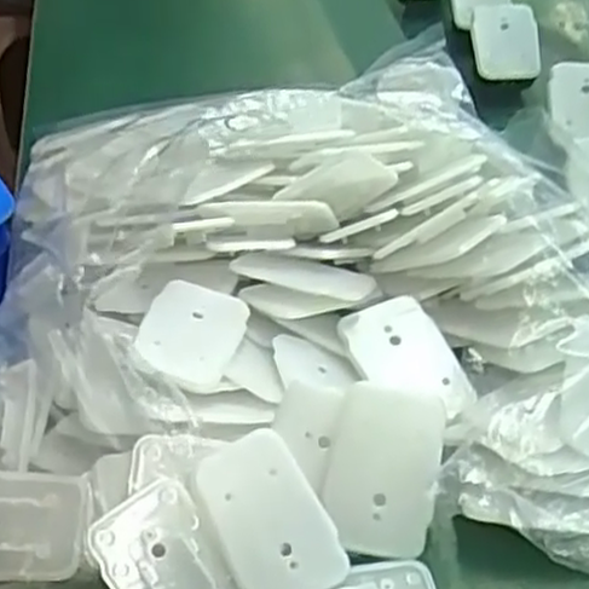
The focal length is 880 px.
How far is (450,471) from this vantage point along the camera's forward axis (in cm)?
34.6

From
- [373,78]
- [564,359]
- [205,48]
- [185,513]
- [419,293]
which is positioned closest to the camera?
[185,513]

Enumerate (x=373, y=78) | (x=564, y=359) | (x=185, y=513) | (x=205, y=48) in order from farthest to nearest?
(x=205, y=48)
(x=373, y=78)
(x=564, y=359)
(x=185, y=513)

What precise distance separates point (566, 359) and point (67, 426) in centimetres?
22.0

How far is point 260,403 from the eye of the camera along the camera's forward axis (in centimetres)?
38.0

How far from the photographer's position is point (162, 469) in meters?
0.347

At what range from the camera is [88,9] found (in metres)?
0.739

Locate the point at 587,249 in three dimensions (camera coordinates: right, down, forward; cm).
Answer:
(13.2, -2.0, 41.1)

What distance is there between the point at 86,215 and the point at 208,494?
0.614 feet

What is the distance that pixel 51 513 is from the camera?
1.163 feet

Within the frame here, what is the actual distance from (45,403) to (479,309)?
0.665ft

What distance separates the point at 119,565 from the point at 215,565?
3.8cm

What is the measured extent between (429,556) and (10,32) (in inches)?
45.31

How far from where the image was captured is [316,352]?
0.413 m

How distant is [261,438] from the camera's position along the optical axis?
351 millimetres

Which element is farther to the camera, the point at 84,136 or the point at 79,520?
the point at 84,136

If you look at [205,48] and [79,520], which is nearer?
[79,520]

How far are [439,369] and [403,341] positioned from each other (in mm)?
22

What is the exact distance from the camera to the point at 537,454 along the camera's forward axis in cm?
34.9

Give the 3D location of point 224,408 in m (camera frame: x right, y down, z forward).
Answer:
(-0.030, 0.049, 0.374)

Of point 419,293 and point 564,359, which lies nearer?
point 564,359

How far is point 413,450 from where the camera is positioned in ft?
1.165

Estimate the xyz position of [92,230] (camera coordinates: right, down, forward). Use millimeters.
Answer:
(-106, -34, 462)
